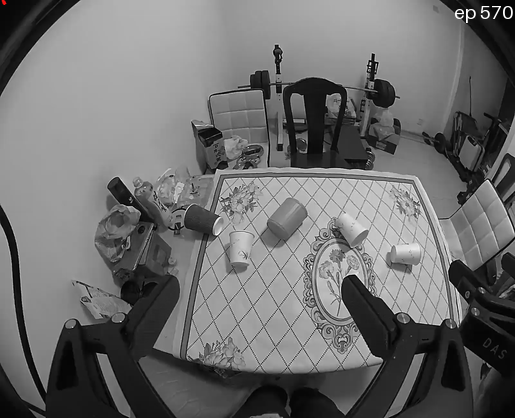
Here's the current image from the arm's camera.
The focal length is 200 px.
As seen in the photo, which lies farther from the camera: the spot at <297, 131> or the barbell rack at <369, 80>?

the spot at <297, 131>

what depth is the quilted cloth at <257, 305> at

0.49 meters

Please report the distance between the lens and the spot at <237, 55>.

1.57 meters

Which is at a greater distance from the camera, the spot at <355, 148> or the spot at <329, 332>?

the spot at <355, 148>

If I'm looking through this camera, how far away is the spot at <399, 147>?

1.95 meters

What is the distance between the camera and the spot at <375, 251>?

0.53 meters

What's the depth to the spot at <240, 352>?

0.41 meters

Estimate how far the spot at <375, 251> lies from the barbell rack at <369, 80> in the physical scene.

1.96 meters

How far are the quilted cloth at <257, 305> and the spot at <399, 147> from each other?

2.61 meters

